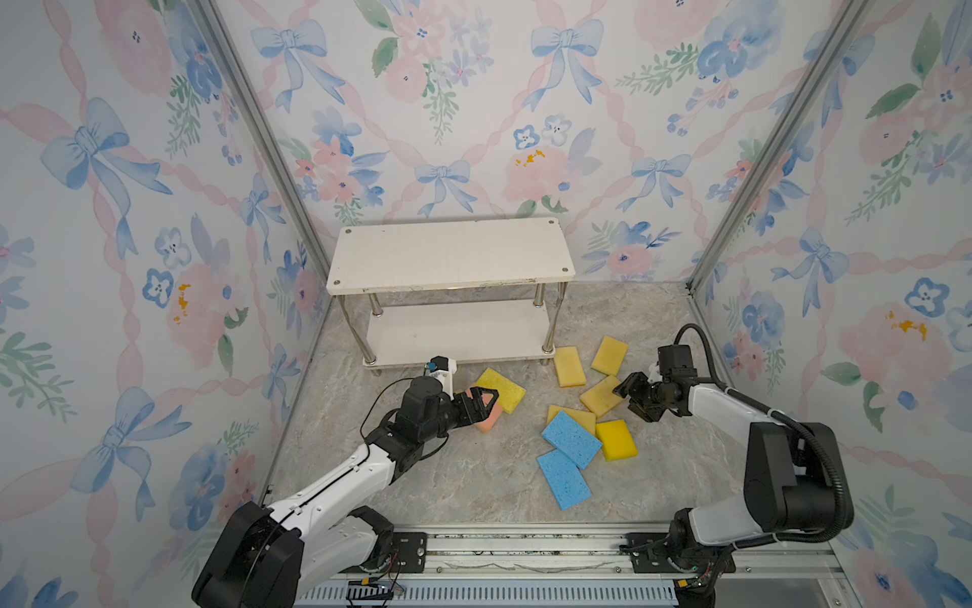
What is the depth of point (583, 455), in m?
0.85
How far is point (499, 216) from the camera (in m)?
1.08
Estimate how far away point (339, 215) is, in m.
1.07
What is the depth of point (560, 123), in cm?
89.0
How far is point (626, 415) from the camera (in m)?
0.95
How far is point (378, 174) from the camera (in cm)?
98.2
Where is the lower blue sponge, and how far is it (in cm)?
(566, 481), 83.3 cm
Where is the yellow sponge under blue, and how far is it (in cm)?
(584, 420), 92.6 cm
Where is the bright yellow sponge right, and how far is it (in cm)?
(617, 442), 87.9 cm
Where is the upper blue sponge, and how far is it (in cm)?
(570, 439), 87.2 cm
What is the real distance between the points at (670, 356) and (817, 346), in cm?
32.5
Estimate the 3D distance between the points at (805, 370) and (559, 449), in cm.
56.7
